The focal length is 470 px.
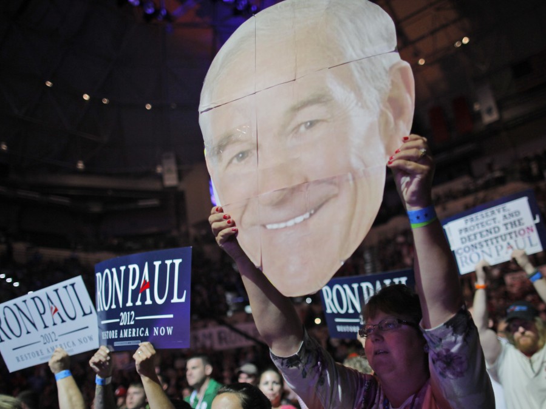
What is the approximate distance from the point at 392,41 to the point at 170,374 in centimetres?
793

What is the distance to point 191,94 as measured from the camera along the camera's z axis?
45.9ft

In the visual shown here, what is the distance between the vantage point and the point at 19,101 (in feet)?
50.0

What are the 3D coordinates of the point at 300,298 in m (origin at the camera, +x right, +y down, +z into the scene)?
(0.76, 2.62, 13.09)

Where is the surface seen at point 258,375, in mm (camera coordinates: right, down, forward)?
(-124, 1494, 4132)

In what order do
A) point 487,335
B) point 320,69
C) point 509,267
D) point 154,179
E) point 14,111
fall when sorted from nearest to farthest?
point 320,69
point 487,335
point 509,267
point 14,111
point 154,179

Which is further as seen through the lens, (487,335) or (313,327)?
(313,327)

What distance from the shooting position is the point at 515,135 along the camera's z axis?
16.7 meters

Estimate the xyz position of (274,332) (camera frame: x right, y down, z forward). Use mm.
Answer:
(7, 425, 1567)

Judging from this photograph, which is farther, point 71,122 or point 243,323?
point 71,122

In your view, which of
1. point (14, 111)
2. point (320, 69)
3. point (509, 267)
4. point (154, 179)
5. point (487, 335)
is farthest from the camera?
point (154, 179)

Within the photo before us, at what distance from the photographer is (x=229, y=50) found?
86.6 inches

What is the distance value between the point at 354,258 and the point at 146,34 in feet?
30.1

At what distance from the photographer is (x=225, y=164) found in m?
2.03

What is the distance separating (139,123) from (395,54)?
15.1 metres

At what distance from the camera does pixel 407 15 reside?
11148 mm

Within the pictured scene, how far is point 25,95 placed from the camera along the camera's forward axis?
15256 millimetres

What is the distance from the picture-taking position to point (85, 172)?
1939 centimetres

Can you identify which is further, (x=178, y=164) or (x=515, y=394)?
(x=178, y=164)

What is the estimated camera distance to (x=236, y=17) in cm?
1257

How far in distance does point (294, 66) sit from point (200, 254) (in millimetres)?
15930

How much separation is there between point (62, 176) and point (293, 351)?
19491mm

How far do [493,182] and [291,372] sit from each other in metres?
15.0
